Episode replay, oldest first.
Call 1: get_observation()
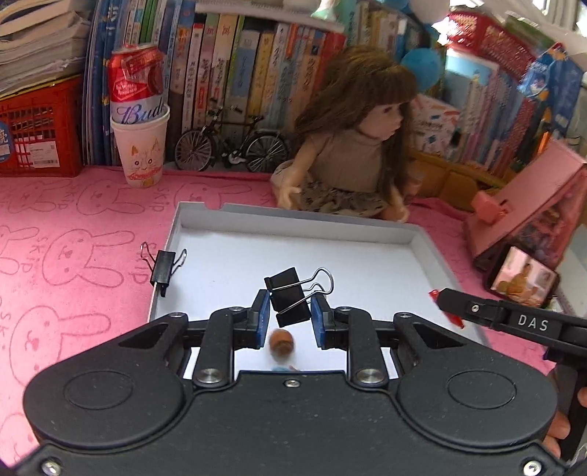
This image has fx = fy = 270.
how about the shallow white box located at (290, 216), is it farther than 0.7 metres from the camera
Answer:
No.
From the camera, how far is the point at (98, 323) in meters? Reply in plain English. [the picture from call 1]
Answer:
Approximately 0.174 metres.
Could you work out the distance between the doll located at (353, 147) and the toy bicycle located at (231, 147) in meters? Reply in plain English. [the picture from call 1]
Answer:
That's roughly 0.177 metres.
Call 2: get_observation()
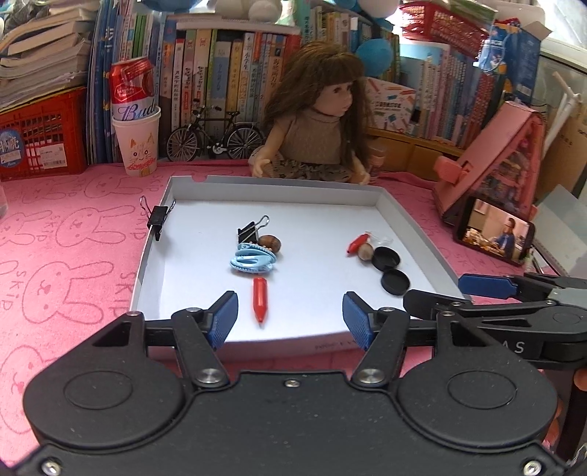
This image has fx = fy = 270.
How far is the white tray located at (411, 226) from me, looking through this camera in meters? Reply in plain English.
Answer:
The camera is 0.330 metres from the white tray located at (411, 226).
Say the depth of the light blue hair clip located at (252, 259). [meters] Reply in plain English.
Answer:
Approximately 0.254 metres.
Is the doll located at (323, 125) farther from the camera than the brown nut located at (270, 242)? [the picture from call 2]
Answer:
Yes.
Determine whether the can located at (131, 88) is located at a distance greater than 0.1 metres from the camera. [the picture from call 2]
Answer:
Yes.
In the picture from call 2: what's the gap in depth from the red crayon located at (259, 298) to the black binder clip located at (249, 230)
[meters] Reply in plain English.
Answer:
I'd say 0.065 metres.
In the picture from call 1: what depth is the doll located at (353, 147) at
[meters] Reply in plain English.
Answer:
Estimated at 0.323 metres.
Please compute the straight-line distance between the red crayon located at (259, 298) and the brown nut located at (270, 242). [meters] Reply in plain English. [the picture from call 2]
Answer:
Roughly 0.068 metres in a straight line.
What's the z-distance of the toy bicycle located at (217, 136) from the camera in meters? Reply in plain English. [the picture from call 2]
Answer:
About 0.442 metres.
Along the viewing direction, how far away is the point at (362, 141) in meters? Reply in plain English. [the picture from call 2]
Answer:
It's about 0.418 metres away.
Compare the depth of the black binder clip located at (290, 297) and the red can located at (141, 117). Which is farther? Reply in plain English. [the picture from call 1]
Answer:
the red can
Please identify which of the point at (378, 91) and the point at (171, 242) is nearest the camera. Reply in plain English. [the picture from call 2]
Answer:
That's the point at (171, 242).
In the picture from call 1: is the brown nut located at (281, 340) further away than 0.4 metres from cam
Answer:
No.
